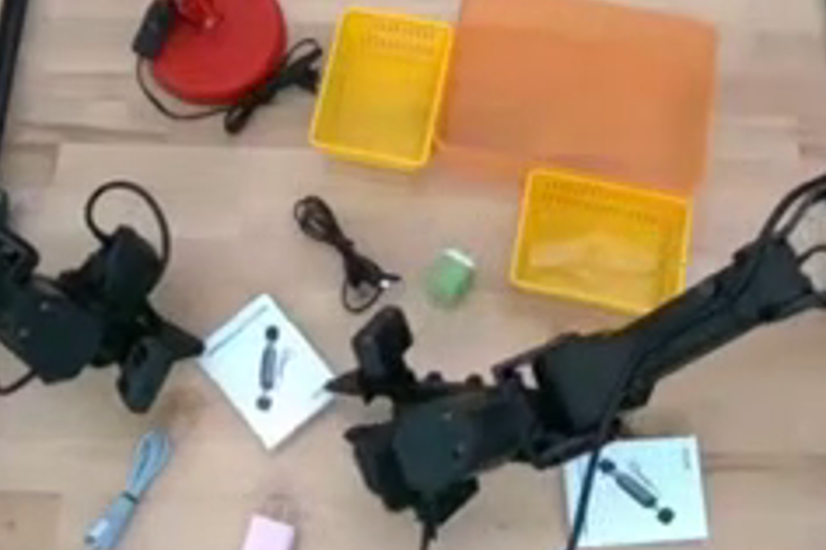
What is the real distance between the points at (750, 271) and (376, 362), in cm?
31.4
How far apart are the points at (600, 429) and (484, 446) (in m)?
0.086
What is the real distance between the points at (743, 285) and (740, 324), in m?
0.025
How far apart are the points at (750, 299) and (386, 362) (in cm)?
30.3
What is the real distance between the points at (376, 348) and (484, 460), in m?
0.134
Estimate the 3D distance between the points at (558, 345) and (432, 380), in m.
0.140
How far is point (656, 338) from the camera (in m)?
0.761
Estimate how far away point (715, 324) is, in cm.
72.7
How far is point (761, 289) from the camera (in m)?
0.701
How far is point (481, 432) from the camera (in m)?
0.768
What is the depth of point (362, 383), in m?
0.906
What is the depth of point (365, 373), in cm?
88.8
